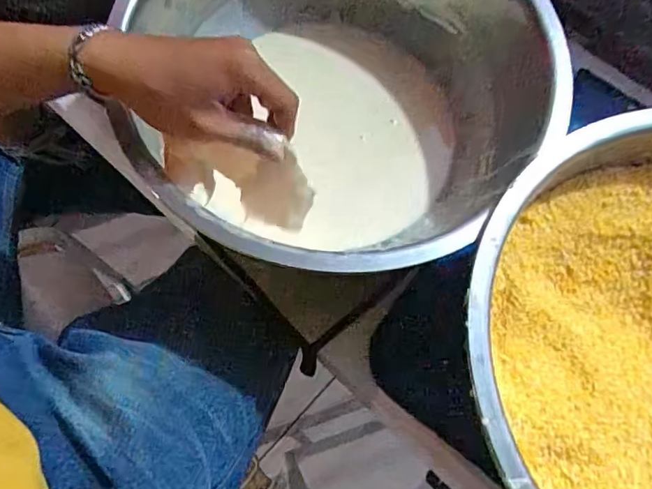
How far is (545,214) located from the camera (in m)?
0.438

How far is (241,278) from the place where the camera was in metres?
0.488

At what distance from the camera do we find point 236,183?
1.334ft

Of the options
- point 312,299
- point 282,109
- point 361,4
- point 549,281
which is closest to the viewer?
point 282,109

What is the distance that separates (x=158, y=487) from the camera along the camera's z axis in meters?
0.377

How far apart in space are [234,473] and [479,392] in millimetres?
228

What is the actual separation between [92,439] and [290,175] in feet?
0.803

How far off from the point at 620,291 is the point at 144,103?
404 mm

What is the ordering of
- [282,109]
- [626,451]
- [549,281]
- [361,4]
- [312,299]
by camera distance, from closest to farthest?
[282,109]
[626,451]
[549,281]
[312,299]
[361,4]

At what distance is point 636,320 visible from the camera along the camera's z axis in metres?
0.462

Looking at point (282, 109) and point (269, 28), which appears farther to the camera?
point (269, 28)

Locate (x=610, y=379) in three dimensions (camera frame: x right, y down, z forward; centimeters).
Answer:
(20.7, 9.9, 41.5)

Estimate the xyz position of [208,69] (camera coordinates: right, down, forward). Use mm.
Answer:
(-76, -113, 323)

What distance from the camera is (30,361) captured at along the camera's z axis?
379 mm

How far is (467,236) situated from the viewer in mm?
371

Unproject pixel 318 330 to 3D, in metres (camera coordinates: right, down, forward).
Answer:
(-0.009, 0.079, 0.484)

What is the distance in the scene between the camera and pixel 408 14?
1.839ft

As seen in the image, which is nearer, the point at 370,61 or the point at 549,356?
the point at 549,356

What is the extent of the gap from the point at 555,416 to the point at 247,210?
0.272 meters

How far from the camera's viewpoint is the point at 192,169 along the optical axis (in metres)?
0.391

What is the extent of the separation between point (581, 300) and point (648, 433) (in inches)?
3.98

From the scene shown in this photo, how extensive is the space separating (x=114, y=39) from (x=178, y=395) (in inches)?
10.41
